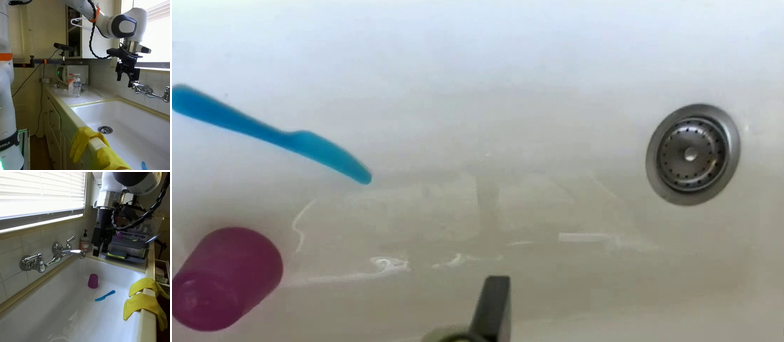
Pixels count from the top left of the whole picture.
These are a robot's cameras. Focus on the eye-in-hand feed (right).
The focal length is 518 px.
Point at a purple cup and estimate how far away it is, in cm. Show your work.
Pixel: (223, 280)
Edge pixels: (180, 321), (264, 237)
Size in the image = sqrt((264 - 180)^2 + (321 - 237)^2) = 119 px
True size: about 10.3 cm
Depth = focal length * true size / size in the image = 518 * 10.3 / 119 = 44.8 cm
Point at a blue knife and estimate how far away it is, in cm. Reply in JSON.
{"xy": [270, 134], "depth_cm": 46.7}
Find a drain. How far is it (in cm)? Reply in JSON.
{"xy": [692, 153], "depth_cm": 57.6}
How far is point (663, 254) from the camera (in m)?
0.603
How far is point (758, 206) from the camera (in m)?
0.611
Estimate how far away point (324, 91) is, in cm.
46.5
